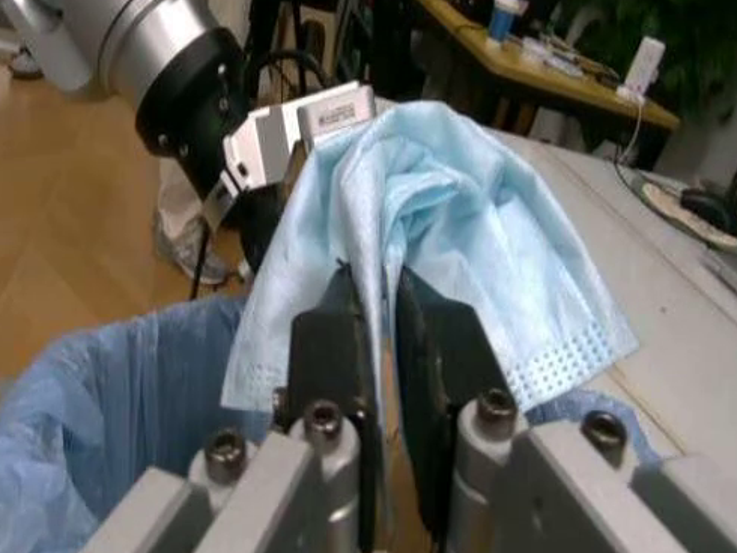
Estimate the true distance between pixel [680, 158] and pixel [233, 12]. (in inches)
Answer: It comes to 111.6 inches.
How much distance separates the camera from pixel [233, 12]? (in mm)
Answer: Its depth is about 1283 millimetres.
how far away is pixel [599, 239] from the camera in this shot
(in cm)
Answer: The depth is 76.3 centimetres.
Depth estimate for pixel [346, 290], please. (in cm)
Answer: 11.7 centimetres.
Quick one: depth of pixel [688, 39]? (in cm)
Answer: I'd estimate 257.2 centimetres.
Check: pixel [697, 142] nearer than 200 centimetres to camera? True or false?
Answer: False.
